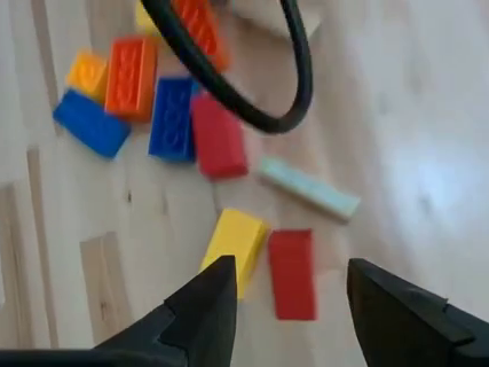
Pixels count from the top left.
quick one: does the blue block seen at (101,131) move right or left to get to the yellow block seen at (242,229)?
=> right
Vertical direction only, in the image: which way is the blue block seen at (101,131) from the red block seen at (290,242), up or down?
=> up
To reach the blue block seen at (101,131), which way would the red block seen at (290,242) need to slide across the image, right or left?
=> left
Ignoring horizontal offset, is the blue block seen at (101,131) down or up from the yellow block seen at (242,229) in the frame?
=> up
